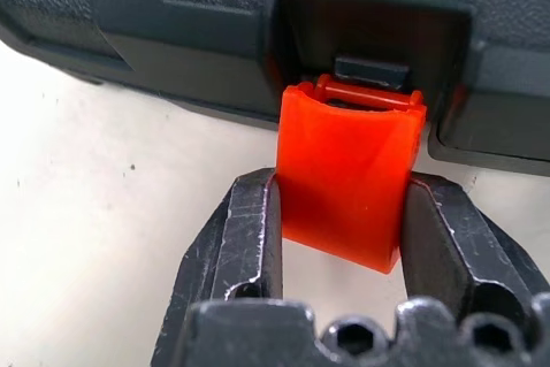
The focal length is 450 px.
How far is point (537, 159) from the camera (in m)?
0.09
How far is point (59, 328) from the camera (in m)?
0.14
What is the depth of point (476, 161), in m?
0.10
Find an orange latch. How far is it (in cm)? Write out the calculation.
Pixel: (345, 160)
Opposite edges: (326, 251), (358, 86)
Size in pixels = sqrt((358 - 326)**2 + (251 - 86)**2) = 168 px
Real size ~ 3.6 cm
Depth = focal length * real size / size in pixels = 450 * 3.6 / 168 = 9.6 cm
